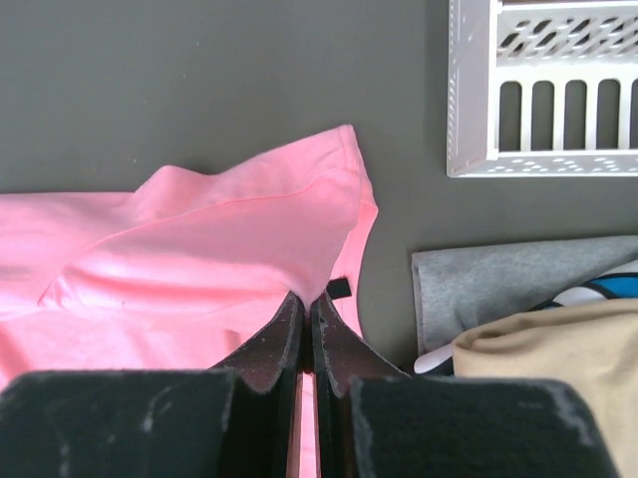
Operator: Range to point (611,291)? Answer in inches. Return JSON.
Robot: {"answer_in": 10.0}
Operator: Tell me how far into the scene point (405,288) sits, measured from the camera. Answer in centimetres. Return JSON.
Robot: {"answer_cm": 31.1}
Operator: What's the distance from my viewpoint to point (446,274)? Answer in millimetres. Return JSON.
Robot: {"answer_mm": 284}
